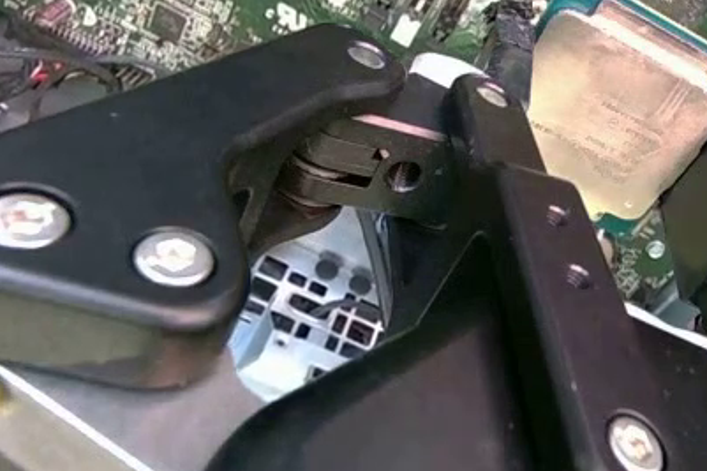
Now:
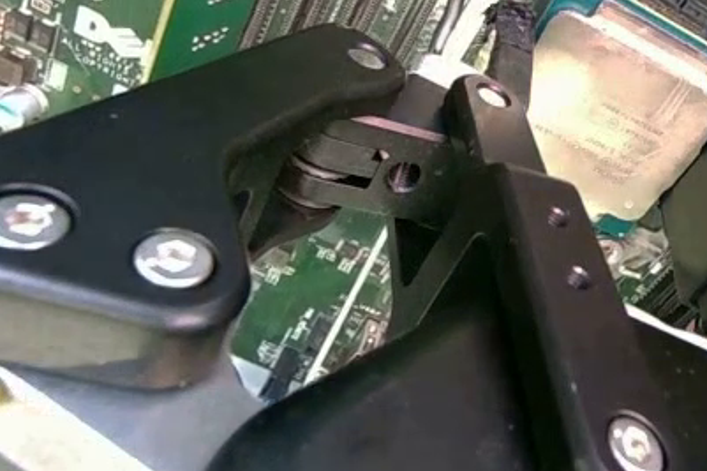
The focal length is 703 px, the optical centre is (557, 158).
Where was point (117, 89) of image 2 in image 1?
out of view
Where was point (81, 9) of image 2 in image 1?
out of view
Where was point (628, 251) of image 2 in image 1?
hidden
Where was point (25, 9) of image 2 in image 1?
out of view
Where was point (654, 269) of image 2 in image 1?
hidden
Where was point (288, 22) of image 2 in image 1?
out of view
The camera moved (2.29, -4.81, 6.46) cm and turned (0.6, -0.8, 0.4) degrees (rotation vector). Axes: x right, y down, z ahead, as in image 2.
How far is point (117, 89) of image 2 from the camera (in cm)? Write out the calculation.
In image 1: out of view, so can't triangulate
Depth ≈ 16.8 cm
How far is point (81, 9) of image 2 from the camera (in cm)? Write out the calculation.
In image 1: out of view, so can't triangulate
Depth ≈ 15.7 cm
